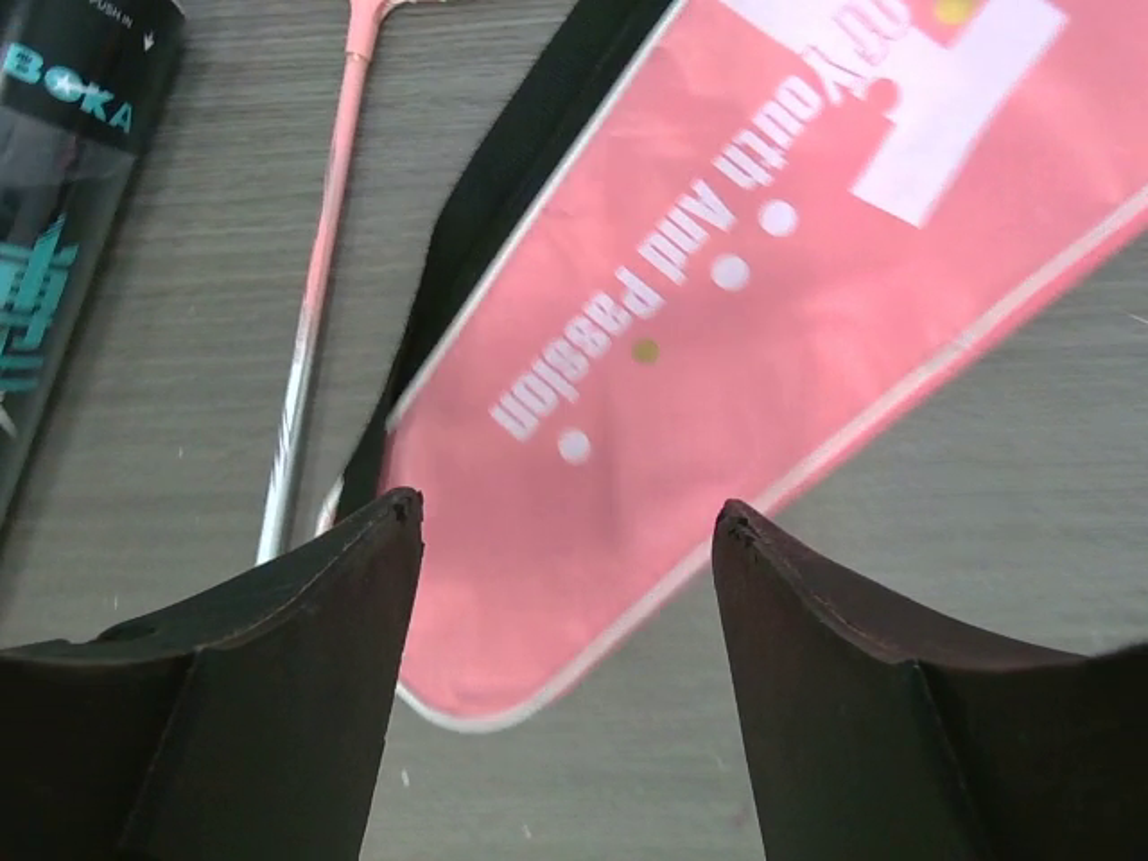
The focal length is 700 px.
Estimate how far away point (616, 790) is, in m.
0.257
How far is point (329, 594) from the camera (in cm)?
9.6
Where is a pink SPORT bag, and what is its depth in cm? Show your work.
Position in the image: (743, 223)
Edges: (541, 58), (855, 450)
Size in the image = √((855 - 541)² + (450 - 58)²) = 502 px
Real size ≈ 17.3 cm
Distance from the camera = focal length · real size / size in the image = 700 · 17.3 / 502 = 24.1 cm
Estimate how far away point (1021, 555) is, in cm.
24.9
